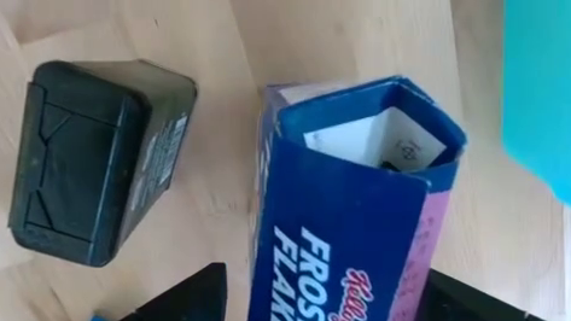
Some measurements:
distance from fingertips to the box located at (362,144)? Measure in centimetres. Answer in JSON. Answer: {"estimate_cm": 4.9}
